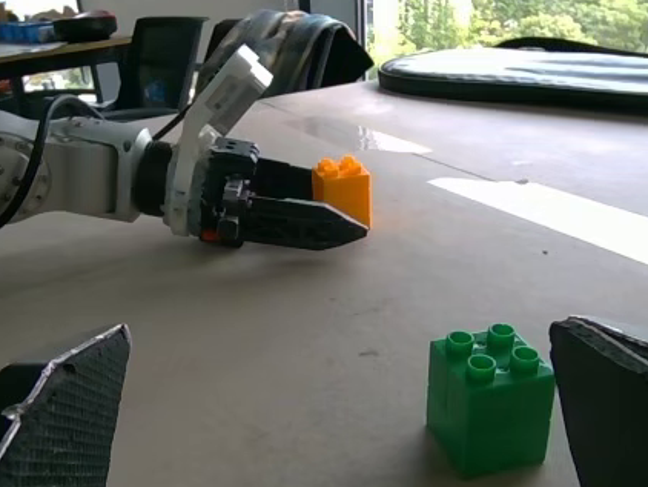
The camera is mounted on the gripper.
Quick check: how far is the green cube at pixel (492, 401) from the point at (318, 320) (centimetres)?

11.9 centimetres

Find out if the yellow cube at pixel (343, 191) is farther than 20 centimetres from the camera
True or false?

True

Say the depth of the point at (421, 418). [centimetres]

23.2 centimetres

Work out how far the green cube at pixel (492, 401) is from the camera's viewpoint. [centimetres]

19.3 centimetres

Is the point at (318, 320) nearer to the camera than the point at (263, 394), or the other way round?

The point at (263, 394)

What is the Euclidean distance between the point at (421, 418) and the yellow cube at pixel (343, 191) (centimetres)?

17.7 centimetres

